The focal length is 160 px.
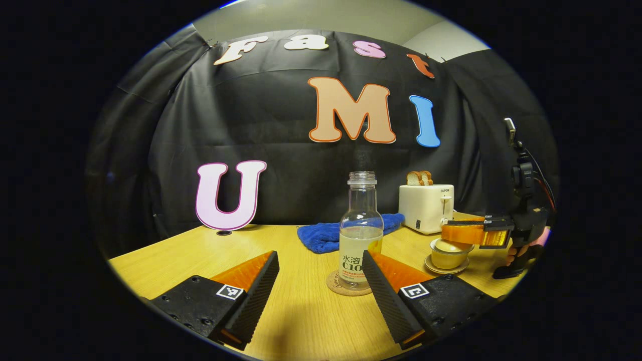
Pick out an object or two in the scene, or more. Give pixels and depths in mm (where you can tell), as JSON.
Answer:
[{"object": "cork coaster", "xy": [335, 284], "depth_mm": 204}, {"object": "wooden table", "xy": [301, 321]}, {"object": "uncapped water bottle", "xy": [360, 235]}, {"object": "blue towel", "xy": [321, 235], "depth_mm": 374}, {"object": "white toaster", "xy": [426, 206], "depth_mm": 385}]

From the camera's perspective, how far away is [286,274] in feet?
0.789

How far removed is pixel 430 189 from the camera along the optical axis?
0.377 meters

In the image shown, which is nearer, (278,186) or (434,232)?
(434,232)

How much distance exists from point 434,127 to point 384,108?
31.2cm

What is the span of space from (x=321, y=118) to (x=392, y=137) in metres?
0.306

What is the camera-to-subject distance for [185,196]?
490 mm

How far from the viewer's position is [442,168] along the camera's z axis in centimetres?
63.5

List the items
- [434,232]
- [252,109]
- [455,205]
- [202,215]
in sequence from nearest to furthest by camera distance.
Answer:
[434,232], [202,215], [252,109], [455,205]

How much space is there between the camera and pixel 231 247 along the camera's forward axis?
13.26 inches

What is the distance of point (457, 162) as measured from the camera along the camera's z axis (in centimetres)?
63.8

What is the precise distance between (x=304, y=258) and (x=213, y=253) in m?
0.217

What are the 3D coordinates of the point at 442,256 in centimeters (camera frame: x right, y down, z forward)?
(18.5, 12.6, 16.7)

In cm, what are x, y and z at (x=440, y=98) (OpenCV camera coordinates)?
(72.3, -58.1, 62.4)

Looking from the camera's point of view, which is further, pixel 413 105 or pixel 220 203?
pixel 413 105

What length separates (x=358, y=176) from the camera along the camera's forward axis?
0.202m

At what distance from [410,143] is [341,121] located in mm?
326

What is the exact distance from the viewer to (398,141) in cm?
60.6
